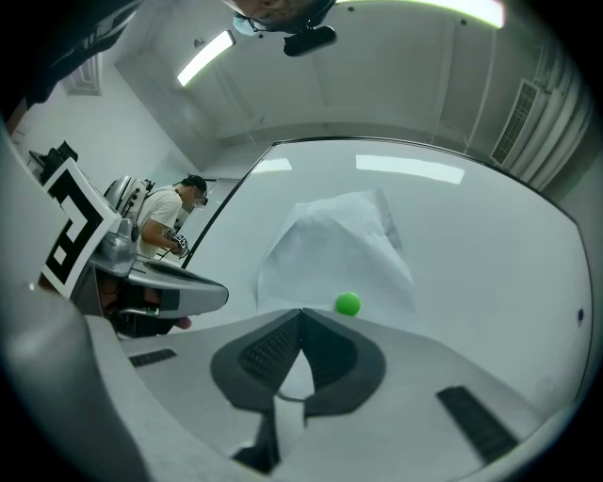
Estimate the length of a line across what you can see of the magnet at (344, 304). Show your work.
Physical size ≈ 3.0 cm
Endpoints: (334, 304), (360, 304)
Size in pixels = 360 − 334 = 26 px
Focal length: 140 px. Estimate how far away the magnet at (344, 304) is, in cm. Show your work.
Distance = focal length × physical size / size in pixels = 140 × 3.0 / 26 = 16.2 cm
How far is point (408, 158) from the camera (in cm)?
24.3
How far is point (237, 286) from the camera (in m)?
0.218
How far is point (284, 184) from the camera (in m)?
0.310
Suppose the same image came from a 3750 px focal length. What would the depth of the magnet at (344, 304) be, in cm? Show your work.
Distance = focal length × physical size / size in pixels = 3750 × 3.0 / 26 = 432.7 cm
